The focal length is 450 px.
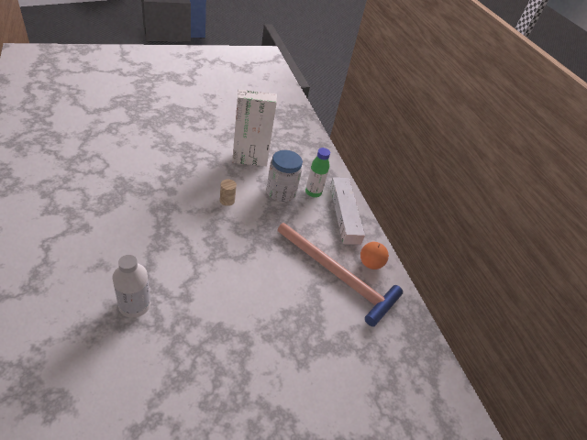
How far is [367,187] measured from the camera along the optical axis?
1837mm

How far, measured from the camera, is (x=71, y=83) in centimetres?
131.4

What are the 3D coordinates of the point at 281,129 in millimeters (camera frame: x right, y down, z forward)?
(-36, -266, 1326)

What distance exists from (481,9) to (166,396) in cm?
116.1

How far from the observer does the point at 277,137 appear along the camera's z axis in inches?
51.01

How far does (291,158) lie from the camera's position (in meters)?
1.067

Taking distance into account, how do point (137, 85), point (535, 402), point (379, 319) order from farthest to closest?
point (137, 85) > point (535, 402) > point (379, 319)

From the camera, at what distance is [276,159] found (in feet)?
3.462

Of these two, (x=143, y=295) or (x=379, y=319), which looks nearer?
(x=143, y=295)

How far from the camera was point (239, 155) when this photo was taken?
117.0 cm

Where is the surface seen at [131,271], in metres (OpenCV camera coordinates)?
(-0.275, 0.088, 0.764)

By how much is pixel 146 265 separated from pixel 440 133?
0.939 meters

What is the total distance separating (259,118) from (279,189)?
179 mm

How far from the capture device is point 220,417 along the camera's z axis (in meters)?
0.743

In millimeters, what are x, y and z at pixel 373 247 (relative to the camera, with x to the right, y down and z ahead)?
(175, 61, 983)

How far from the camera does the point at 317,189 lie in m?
1.127

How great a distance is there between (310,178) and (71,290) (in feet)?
1.905

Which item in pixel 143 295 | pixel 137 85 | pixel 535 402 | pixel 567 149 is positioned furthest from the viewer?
pixel 137 85

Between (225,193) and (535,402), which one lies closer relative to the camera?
(225,193)

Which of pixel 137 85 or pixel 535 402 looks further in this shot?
pixel 137 85

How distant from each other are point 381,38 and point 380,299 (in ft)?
3.525

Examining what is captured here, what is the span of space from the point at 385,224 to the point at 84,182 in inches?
42.81

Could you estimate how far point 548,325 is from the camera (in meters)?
1.072
